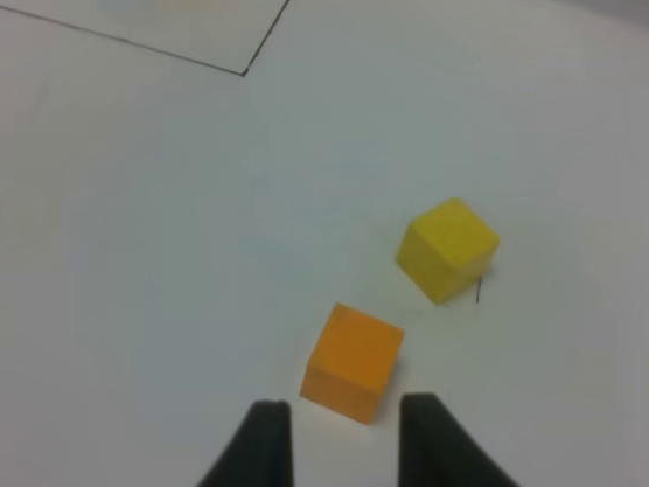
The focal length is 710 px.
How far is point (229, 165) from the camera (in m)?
0.482
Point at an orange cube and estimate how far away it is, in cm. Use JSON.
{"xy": [354, 362], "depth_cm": 35.9}
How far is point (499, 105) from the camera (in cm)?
56.0
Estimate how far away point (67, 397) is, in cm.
36.7
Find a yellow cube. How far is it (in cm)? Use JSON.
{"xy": [447, 250], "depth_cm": 40.9}
